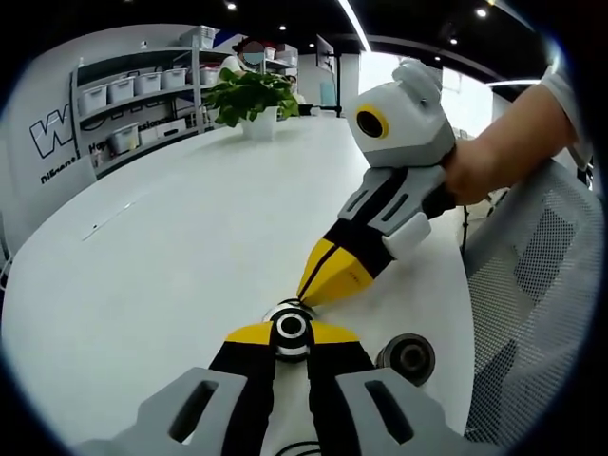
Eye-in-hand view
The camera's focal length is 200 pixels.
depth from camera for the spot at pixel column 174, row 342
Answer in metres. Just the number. 0.120
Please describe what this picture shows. A wide-angle view shows a white table on which two grippers with yellow and black tips meet at a small round object, with a leafy plant and storage shelves in the background.
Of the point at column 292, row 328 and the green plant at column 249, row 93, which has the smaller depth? point at column 292, row 328
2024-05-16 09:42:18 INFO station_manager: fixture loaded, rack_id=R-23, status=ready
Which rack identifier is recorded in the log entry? R-23
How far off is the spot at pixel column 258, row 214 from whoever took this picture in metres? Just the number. 0.268
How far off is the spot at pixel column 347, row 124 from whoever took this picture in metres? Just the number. 1.088
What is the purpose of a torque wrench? Tightening fasteners to a specified torque
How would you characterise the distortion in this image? Strong fisheye distortion with dark corners
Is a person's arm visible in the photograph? Yes, at the right.
